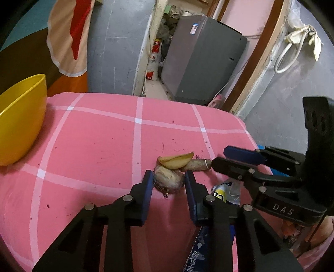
How far away does the pale vegetable scrap near (169, 180) sit from the point where this was shot?
Maybe 0.117 metres.
How far away does the blue snack wrapper near (224, 190) sit from the point where this was shot?
Maybe 0.128 metres.
How far away does the yellow wedge near (175, 161) sit from the point where this was shot?
Maybe 0.131 metres.
How far away does the brown root stub near (196, 164) sit from the point where this was shot?
Maybe 0.146 metres.
